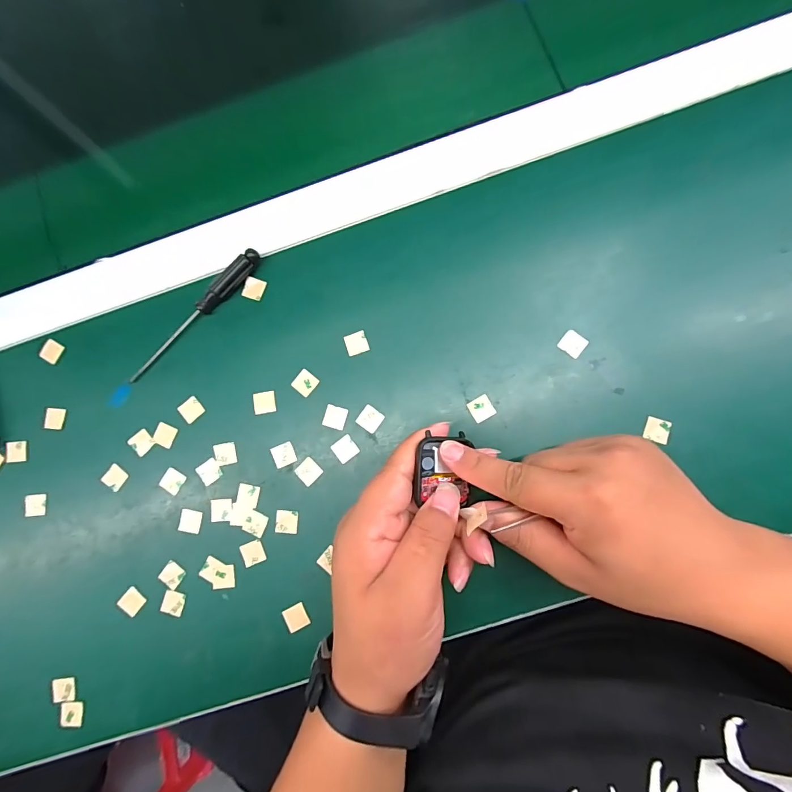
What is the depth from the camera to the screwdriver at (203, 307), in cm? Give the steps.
Edge pixels: (258, 252), (128, 382)
Actual span across the line of sight: about 13.6 cm
Span in the image = sqrt((258 - 128)^2 + (382 - 252)^2) = 184 px
Focal length: about 400 px
Depth = focal length * actual span / span in the image = 400 * 13.6 / 184 = 29.6 cm
